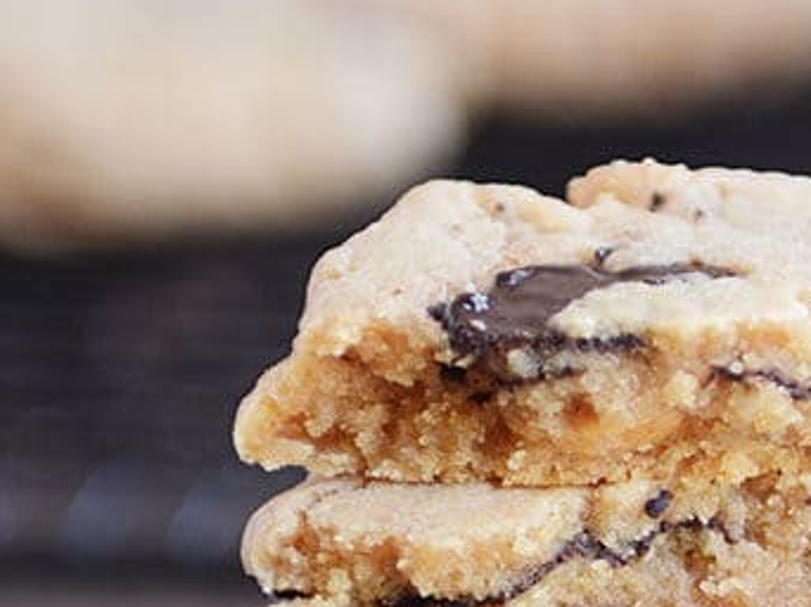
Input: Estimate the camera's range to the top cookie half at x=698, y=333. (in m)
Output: I'd estimate 0.359 m.
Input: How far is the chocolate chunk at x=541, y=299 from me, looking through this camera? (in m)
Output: Looks like 0.365 m.
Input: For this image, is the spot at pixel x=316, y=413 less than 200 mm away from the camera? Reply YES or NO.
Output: NO
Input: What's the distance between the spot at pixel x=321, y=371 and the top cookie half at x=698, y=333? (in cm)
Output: Somewhere around 3.1 cm.
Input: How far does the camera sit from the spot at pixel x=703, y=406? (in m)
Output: Roughly 0.363 m from the viewpoint.
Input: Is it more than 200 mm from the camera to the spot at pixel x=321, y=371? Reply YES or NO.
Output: YES
